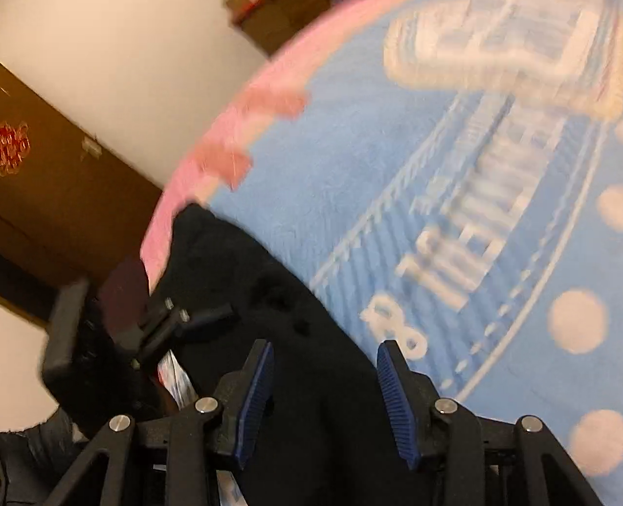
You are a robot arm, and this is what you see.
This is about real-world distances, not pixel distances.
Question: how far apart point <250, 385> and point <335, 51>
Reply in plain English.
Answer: Looks like 0.489 m.

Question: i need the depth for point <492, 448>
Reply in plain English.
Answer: Estimated at 0.056 m.

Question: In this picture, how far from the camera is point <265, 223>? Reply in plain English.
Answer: Somewhere near 0.299 m.

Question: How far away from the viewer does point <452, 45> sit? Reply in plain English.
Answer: I'd estimate 0.261 m.

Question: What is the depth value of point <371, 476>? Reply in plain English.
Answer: Depth: 0.123 m.

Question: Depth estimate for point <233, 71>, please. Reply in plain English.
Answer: I'd say 1.805 m.

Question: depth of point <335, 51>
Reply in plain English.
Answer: The depth is 0.404 m.

